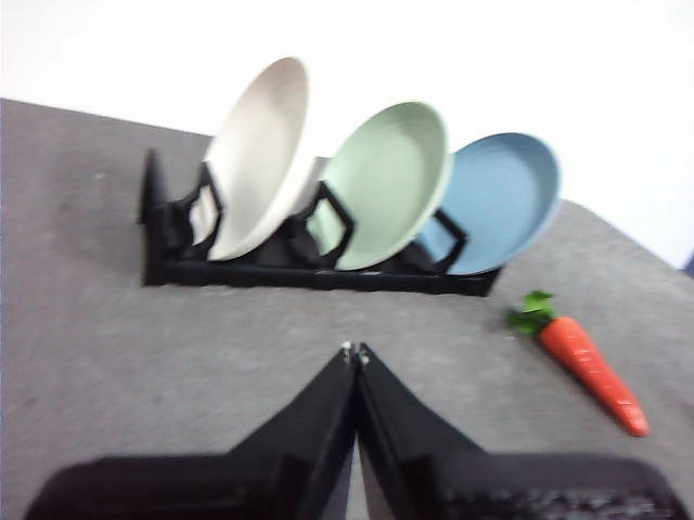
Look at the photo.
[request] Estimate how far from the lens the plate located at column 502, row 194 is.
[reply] 23.7 inches
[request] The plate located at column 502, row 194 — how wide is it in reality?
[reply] 5.7 inches
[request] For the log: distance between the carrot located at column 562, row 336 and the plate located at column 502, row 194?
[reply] 7.2 inches
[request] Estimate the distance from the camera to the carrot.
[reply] 20.7 inches
